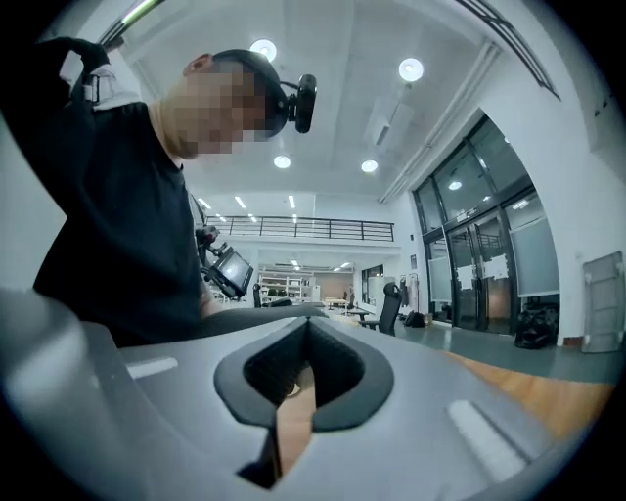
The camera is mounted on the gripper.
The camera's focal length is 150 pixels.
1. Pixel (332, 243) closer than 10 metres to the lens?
Yes.
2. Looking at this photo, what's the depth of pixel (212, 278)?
241 millimetres.
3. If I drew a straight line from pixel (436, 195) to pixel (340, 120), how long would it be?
3206 millimetres.
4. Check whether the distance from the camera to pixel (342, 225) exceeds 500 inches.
No.
